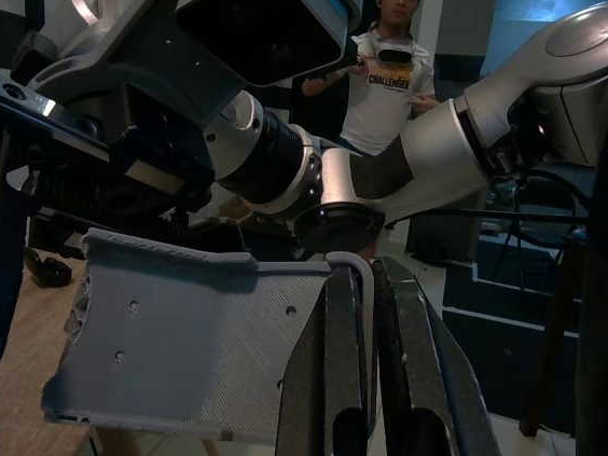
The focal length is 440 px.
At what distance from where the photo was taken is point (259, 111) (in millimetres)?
279

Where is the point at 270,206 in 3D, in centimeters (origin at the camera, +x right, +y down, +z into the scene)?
(-2.5, -1.6, 32.3)

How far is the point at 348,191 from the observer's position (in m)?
0.321

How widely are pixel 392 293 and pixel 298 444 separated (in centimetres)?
3.4

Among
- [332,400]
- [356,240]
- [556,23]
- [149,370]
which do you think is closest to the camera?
[332,400]

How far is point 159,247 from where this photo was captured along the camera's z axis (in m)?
0.127

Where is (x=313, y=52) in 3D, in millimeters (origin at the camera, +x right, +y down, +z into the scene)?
(3, -55, 135)

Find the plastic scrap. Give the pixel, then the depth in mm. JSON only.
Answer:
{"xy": [185, 347], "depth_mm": 123}

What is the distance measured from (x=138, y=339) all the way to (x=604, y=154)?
21.8 centimetres

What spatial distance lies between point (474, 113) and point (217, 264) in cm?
20.7

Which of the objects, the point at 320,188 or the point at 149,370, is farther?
the point at 320,188

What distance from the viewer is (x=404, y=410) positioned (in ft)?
0.221

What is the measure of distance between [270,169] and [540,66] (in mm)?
174

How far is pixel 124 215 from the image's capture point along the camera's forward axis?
0.153 m

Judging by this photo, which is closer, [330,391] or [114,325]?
[330,391]

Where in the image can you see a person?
[395,78]

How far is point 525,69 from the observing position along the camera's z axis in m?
0.247

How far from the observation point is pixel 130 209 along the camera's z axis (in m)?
0.154

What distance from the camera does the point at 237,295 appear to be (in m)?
0.126
